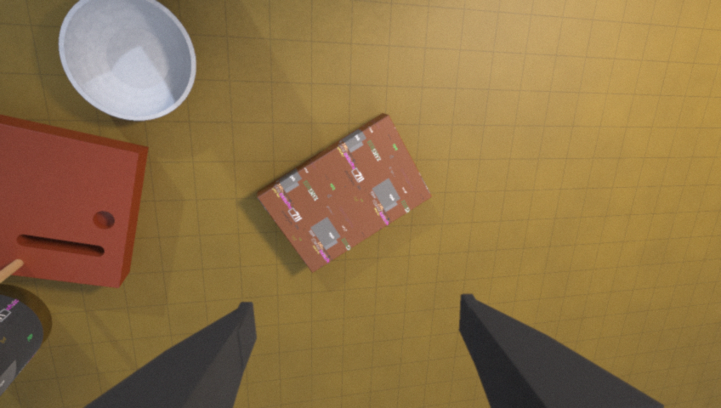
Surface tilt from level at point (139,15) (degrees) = 33
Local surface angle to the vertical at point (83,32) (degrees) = 47
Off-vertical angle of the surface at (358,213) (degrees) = 90
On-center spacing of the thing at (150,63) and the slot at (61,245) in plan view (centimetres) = 14
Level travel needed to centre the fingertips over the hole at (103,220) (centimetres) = 15
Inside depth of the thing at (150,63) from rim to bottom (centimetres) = 2
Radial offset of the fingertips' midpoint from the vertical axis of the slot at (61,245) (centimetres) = 18
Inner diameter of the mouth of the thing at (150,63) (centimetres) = 8
